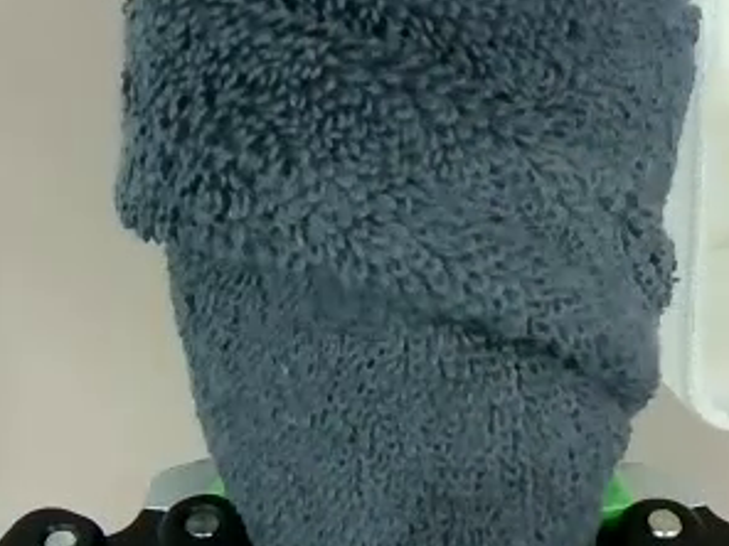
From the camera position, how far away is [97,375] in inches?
16.68

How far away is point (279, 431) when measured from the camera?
0.340ft

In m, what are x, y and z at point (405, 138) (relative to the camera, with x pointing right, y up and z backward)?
(0.004, 0.014, -0.094)

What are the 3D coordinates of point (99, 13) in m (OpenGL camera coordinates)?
(-0.114, 0.108, -0.357)

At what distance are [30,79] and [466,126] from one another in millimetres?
320

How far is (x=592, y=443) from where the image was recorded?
10.4cm

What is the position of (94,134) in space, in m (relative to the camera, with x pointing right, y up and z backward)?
(-0.119, 0.059, -0.377)

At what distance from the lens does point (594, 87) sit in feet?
0.315

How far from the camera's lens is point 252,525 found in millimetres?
110

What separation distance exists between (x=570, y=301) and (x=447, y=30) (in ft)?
0.108

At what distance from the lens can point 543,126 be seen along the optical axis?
96mm

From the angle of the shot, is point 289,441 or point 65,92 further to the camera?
point 65,92

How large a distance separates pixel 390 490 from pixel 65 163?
1.049ft

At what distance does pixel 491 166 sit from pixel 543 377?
0.082 feet

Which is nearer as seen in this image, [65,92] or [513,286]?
[513,286]

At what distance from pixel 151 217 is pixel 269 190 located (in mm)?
16

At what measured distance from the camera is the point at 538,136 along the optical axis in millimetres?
96

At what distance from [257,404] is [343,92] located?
0.038 meters

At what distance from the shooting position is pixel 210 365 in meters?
0.106

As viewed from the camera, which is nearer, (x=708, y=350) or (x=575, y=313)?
(x=575, y=313)

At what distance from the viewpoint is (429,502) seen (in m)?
0.101
